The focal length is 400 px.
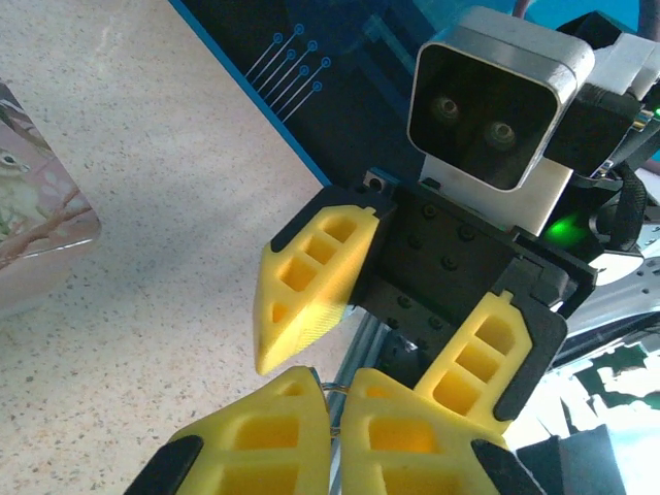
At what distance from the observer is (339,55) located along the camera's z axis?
69.6cm

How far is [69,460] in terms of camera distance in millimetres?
233

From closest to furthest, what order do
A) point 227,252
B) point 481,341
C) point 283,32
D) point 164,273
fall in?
point 481,341 < point 164,273 < point 227,252 < point 283,32

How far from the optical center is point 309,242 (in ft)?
0.463

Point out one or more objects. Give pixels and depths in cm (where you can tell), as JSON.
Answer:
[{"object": "thin wire ring", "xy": [332, 388]}, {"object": "tin", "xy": [31, 206], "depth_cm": 21.2}]

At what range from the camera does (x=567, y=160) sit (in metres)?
0.120

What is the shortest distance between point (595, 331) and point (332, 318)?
69.4 cm

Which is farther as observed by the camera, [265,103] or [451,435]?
[265,103]

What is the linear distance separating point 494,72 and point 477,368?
0.277 feet

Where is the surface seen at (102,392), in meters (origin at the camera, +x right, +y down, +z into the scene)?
(-0.152, 0.097, 0.266)

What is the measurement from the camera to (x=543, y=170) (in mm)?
136

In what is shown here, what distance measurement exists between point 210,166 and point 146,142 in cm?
8.3

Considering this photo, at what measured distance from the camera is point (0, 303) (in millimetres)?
227

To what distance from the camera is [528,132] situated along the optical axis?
0.114m

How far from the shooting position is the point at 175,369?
314 mm

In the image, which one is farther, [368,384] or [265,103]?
[265,103]

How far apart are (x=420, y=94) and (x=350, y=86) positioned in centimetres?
62.5

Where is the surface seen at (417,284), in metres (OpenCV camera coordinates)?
(0.037, 0.016, 0.172)
